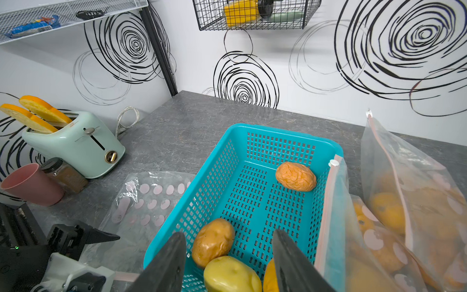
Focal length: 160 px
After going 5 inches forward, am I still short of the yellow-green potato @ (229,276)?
Nope

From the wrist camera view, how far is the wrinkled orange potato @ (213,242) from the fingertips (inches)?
9.1 inches

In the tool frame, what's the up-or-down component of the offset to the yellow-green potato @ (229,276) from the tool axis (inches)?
7.4 inches down

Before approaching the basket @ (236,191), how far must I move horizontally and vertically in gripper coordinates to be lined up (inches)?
0.6 inches right, then 7.7 inches down

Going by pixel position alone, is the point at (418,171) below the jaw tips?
Nope

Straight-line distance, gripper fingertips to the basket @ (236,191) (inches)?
12.9 inches

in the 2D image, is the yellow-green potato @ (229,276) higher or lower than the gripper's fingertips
Lower

